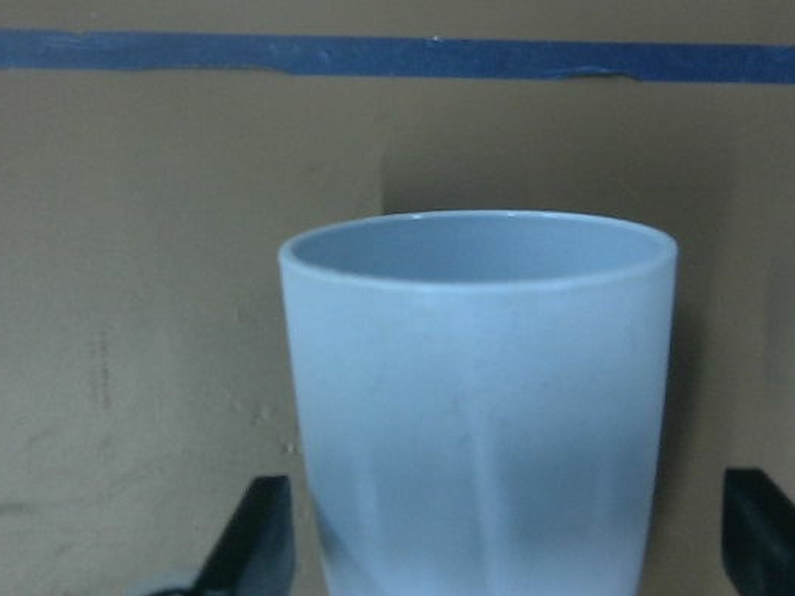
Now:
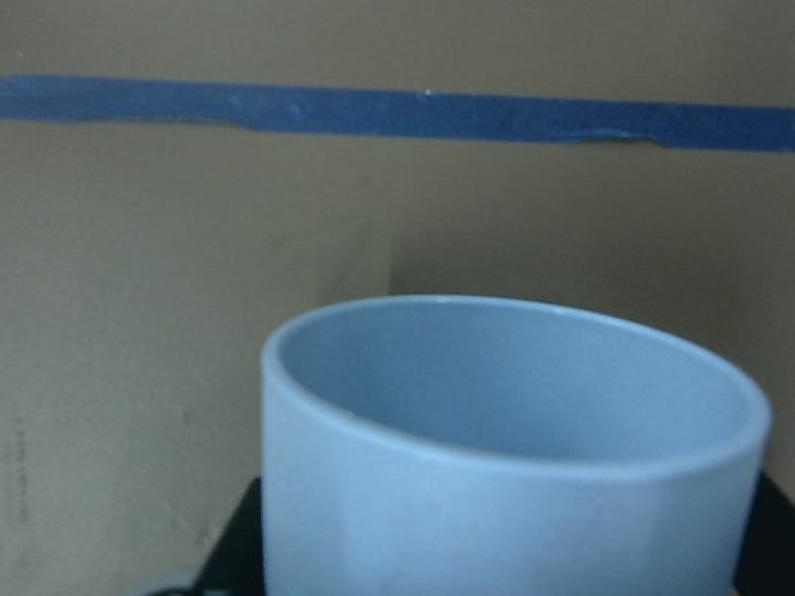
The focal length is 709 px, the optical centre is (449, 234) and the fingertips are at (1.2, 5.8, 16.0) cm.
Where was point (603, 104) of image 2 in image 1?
[585, 45]
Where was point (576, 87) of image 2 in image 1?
[561, 31]
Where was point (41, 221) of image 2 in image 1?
[115, 155]
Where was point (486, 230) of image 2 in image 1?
[488, 155]
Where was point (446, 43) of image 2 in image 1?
out of view
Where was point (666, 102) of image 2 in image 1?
[638, 43]
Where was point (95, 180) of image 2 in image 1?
[159, 119]
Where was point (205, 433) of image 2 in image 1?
[256, 330]
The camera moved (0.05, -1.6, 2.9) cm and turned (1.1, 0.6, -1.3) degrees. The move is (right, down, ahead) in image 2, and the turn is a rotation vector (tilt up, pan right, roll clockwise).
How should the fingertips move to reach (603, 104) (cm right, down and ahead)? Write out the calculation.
In image 1: (585, 45)
Lens distortion: small
Corrected for the turn = (585, 45) rotated by (-1.1, -0.6, 1.3) degrees = (581, 63)
Shift in y = 63 - 104 = -41 px
Pixels from centre = 63 - 234 = -171 px
Depth = (focal length * move down - pixels from centre * move ahead) / shift = (709 * (-1.6) - (-171) * 2.9) / (-41) = (-1134.4 - (-495.9)) / (-41) = -638.5 / (-41) = 15.6 cm
Right of the camera = (x - centre x) * depth / focal length = (603 - 449) * 15.6 / 709 = 3.4 cm
Down from the camera = (y - centre y) * depth / focal length = (104 - 234) * 15.6 / 709 = -2.9 cm
Offset = (right, down, depth) - fingertips = (3.4, -2.9, 15.6) - (1.2, 5.8, 16.0) = (2.2, -8.7, -0.4) cm
Is that point where the fingertips would close? no
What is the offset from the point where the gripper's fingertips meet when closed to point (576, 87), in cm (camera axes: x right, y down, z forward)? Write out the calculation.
In image 1: (561, 31)
Lens distortion: small
Corrected for the turn = (561, 31) rotated by (-1.1, -0.6, 1.3) degrees = (557, 48)
Shift in y = 48 - 87 = -39 px
Pixels from centre = 48 - 234 = -186 px
Depth = (focal length * move down - pixels from centre * move ahead) / shift = (709 * (-1.6) - (-186) * 2.9) / (-39) = (-1134.4 - (-539.4)) / (-39) = -595 / (-39) = 15.3 cm
Right of the camera = (x - centre x) * depth / focal length = (576 - 449) * 15.3 / 709 = 2.7 cm
Down from the camera = (y - centre y) * depth / focal length = (87 - 234) * 15.3 / 709 = -3.2 cm
Offset = (right, down, depth) - fingertips = (2.7, -3.2, 15.3) - (1.2, 5.8, 16.0) = (1.5, -9.0, -0.7) cm
Is that point where the fingertips would close? no
